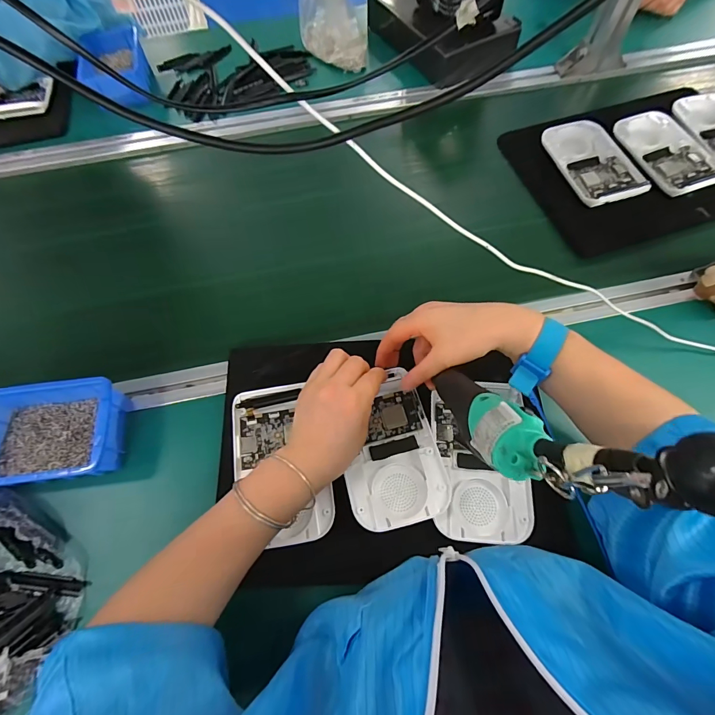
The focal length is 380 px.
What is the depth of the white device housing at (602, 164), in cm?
54.5
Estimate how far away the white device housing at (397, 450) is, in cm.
38.3
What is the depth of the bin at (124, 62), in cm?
67.1
